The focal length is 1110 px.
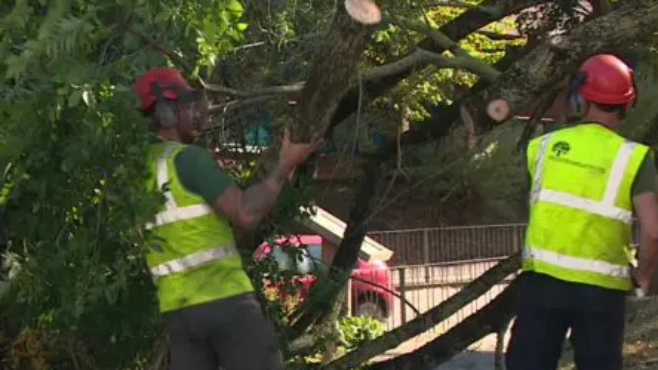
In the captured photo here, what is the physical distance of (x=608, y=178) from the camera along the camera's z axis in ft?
14.3

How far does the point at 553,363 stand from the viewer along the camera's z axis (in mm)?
4597

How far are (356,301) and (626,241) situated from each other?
5294mm

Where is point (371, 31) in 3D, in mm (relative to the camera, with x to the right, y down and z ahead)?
(170, -619, 4491)

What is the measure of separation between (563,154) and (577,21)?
15.3ft

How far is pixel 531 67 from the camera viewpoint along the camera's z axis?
565 cm

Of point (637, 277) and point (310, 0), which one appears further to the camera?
point (310, 0)

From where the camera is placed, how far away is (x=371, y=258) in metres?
15.5

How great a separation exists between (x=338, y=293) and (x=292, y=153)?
2.10 meters

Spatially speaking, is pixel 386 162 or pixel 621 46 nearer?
pixel 621 46

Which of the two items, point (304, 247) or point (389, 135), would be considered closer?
point (304, 247)

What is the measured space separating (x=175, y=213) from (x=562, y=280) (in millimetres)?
1554

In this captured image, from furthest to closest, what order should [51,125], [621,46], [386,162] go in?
1. [386,162]
2. [621,46]
3. [51,125]

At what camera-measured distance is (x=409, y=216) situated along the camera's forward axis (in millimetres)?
25221

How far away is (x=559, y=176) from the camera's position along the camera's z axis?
4.46m

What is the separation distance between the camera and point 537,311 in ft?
14.8

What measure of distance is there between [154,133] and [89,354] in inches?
66.2

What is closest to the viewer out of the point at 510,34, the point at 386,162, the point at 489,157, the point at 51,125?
the point at 51,125

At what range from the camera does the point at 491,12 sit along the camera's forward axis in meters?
7.79

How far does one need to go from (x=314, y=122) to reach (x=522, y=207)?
24561mm

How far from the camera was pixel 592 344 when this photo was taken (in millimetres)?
4434

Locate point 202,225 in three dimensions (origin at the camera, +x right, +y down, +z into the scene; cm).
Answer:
(-49, 16, 427)

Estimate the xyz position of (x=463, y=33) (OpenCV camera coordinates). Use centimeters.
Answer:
(96, -108, 793)
